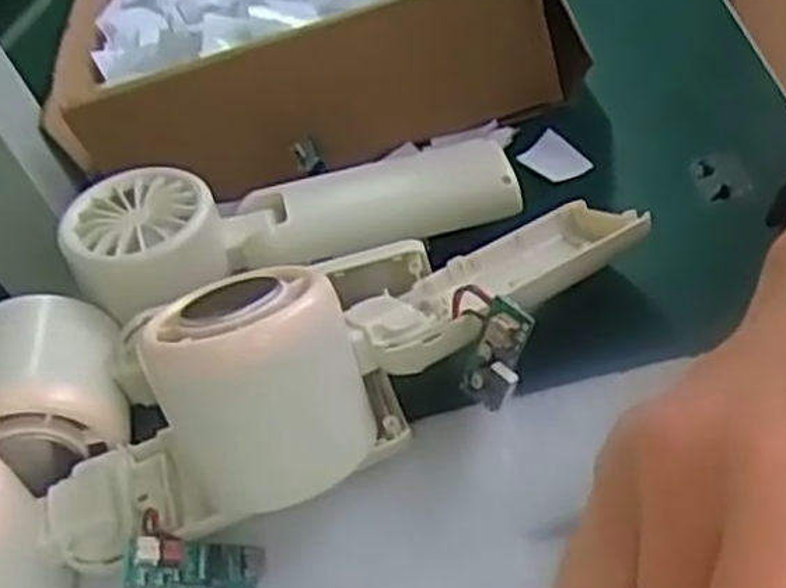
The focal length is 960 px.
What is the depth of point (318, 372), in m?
0.268
